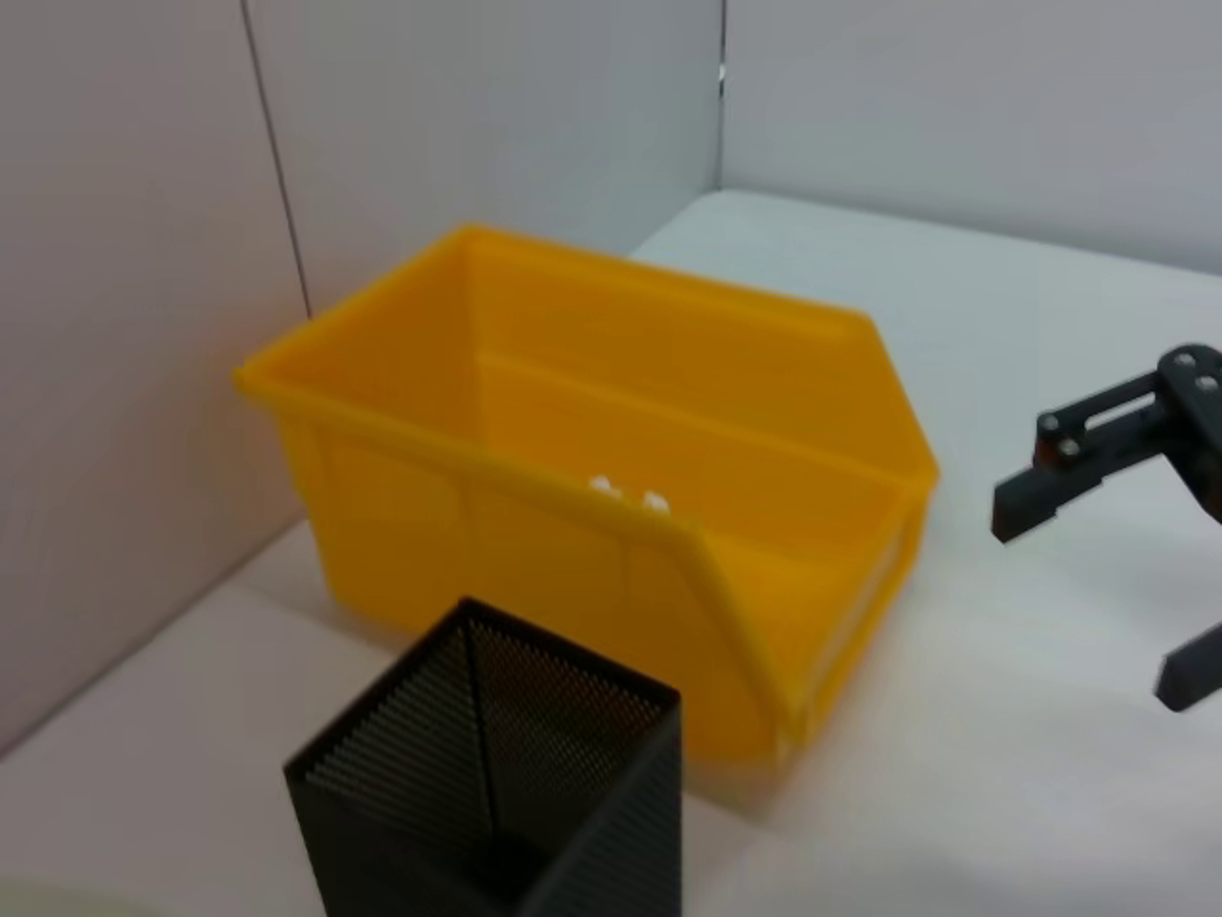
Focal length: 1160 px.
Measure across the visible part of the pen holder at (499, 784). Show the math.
Physical size ≈ 9.6 cm
Edges: (294, 758), (680, 758)
Apparent size = 680 − 294 = 386 px
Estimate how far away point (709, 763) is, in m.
0.41
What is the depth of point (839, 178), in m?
0.79
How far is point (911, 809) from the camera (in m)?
0.39
